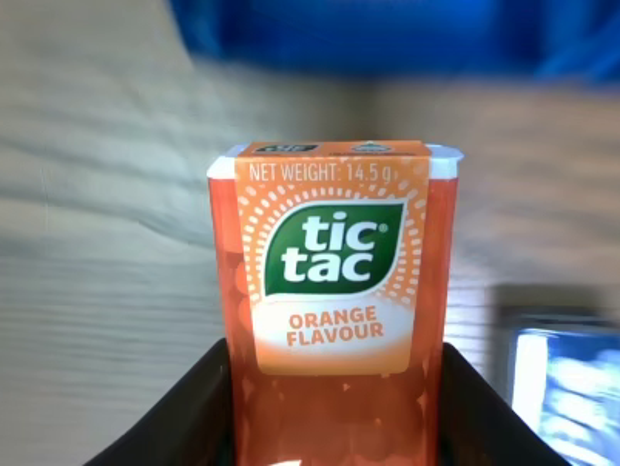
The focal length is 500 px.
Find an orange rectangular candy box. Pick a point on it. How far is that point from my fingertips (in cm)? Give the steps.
Where the fingertips would meet: pixel (326, 374), depth ~ 9.6 cm
Orange rectangular candy box: pixel (333, 209), depth ~ 6.6 cm
Ahead = object depth - fingertip depth = 6.6 - 9.6 = -3.0 cm
Right of the fingertips ~ 0.1 cm
Down from the fingertips ~ -3.3 cm
Total distance = sqrt(ahead**2 + right**2 + down**2) = sqrt((-3.0)**2 + 0.1**2 + (-3.3)**2) = 4.5 cm
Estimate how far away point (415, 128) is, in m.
0.170
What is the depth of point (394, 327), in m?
0.069
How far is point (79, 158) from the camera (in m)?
0.169
